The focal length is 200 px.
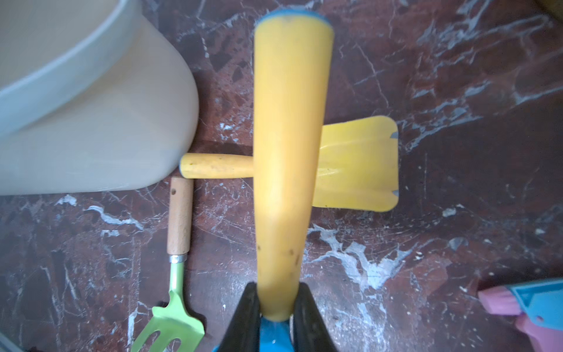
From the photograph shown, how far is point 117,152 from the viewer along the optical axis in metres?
0.154

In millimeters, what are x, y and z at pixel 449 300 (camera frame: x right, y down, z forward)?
(134, 88, 152)

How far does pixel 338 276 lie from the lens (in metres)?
0.178

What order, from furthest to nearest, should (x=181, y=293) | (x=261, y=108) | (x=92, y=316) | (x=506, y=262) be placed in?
(x=92, y=316) > (x=181, y=293) > (x=506, y=262) > (x=261, y=108)

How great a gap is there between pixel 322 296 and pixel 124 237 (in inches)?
10.30

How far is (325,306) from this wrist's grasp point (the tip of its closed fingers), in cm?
11.2

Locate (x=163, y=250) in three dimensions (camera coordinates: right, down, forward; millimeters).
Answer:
(-137, 84, 244)

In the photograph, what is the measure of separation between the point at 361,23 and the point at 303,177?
7.82 inches

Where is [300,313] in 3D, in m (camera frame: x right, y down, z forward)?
(0.010, 0.047, 0.073)

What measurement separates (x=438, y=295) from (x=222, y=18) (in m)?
0.341

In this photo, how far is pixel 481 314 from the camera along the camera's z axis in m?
0.145

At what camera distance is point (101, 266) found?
0.906 feet

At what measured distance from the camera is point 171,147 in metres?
0.203

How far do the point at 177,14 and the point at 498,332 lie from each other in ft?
1.453

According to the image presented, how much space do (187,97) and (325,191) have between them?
166 millimetres

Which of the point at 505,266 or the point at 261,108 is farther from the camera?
the point at 505,266

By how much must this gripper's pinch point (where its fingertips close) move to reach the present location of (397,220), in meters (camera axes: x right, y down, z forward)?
(0.103, -0.017, 0.072)

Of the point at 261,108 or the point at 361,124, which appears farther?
the point at 361,124

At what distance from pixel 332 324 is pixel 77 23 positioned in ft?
0.880

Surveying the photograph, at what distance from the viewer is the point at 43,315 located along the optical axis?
0.309 meters

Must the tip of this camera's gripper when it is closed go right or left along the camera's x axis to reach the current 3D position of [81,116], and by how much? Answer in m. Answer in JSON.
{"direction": "left", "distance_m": 0.117}

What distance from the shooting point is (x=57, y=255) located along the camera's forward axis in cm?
30.9

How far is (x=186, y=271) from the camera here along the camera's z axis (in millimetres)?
231

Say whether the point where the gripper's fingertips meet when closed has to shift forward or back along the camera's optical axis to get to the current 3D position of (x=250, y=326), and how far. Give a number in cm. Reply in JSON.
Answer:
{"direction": "back", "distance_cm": 2.8}

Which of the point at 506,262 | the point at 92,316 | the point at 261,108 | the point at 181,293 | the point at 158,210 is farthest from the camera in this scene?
the point at 92,316

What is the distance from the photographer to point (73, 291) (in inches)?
11.47

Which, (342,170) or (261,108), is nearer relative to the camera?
(261,108)
